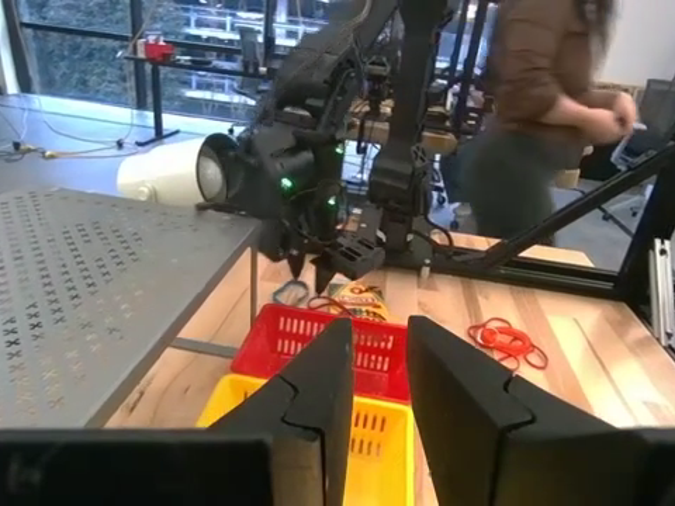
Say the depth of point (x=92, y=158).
Maybe 369.0 centimetres.
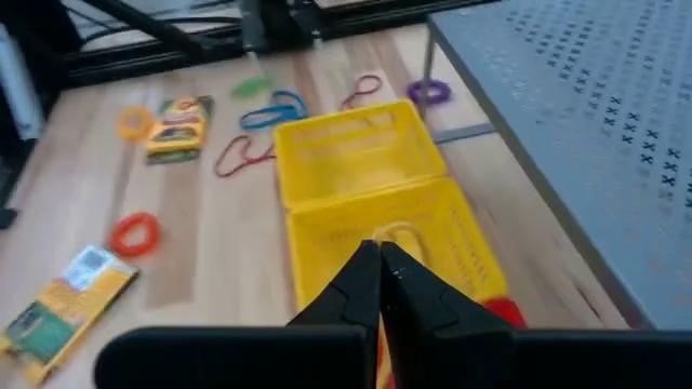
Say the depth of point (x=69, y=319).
Maybe 31.4 centimetres.
